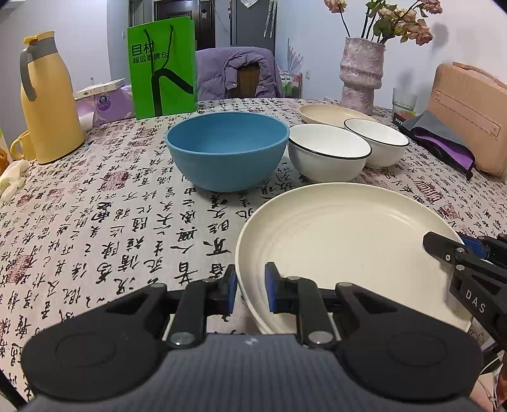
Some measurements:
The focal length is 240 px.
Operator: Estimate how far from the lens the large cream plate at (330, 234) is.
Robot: 21 cm.
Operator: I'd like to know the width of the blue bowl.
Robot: 12 cm.
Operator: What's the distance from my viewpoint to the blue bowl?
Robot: 23 cm.
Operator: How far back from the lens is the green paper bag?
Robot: 47 cm.
